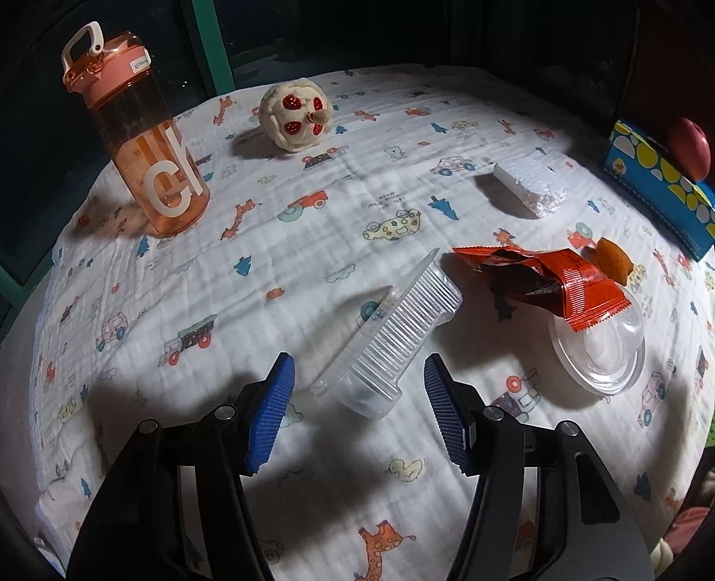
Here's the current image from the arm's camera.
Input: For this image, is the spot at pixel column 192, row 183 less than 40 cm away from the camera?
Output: yes
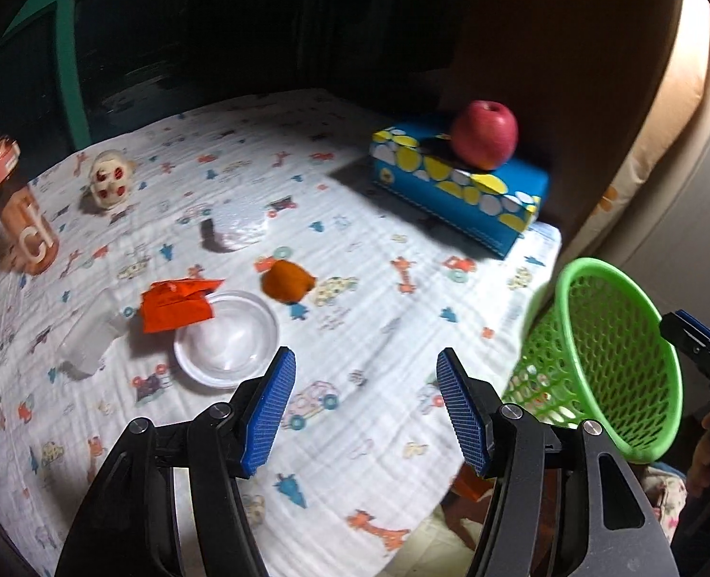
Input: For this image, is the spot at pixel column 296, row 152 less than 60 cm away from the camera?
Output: yes
